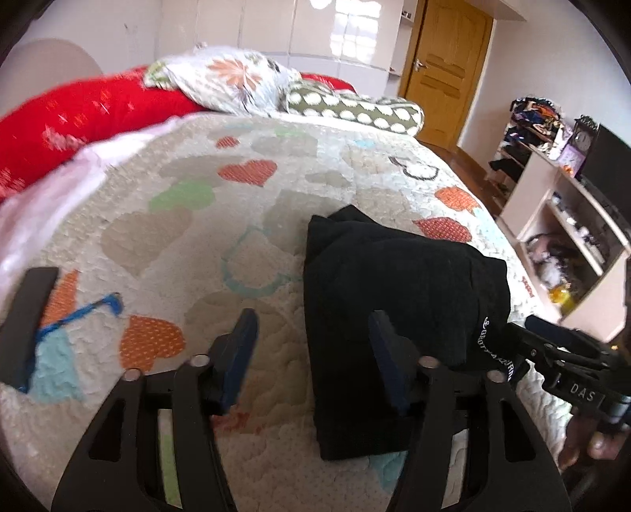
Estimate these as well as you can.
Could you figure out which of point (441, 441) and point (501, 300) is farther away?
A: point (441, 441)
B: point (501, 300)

B: point (501, 300)

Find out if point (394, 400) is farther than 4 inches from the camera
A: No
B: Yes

A: No

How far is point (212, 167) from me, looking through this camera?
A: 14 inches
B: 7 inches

A: 14 inches

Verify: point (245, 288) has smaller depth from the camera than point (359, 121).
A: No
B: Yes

B: Yes

